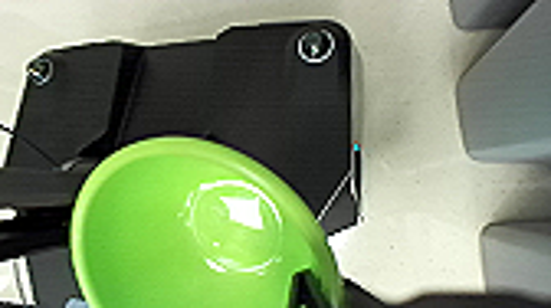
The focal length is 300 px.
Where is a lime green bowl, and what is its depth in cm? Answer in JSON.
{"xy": [198, 234], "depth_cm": 16.7}
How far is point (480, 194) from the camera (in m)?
0.646
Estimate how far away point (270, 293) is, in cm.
15.3
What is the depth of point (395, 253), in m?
0.671
